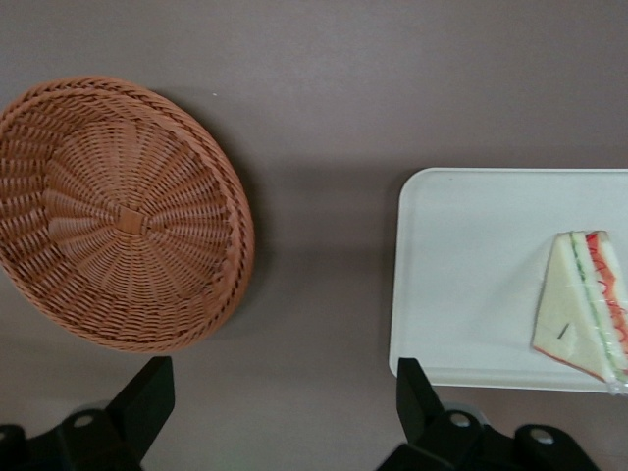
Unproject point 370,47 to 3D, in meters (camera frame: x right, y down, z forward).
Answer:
(0.051, -0.184, 0.361)

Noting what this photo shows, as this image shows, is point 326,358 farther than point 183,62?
Yes

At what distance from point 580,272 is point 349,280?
0.769ft

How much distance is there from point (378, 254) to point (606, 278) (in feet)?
0.737

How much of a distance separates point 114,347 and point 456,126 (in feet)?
1.459

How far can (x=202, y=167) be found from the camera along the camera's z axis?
1.300 feet

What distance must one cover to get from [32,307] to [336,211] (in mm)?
419

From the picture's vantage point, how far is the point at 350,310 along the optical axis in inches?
17.90

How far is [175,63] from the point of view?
0.380 metres

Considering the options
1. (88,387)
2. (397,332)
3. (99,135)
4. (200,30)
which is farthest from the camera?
(88,387)

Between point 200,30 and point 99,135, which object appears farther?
point 99,135

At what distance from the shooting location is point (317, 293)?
0.451 meters

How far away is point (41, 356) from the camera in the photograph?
0.521 meters

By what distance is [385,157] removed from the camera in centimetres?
39.3

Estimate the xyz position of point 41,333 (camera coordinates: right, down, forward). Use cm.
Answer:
(-37.0, 12.4, 50.8)

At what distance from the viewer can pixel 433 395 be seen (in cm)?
11.7

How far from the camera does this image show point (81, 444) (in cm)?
9.4
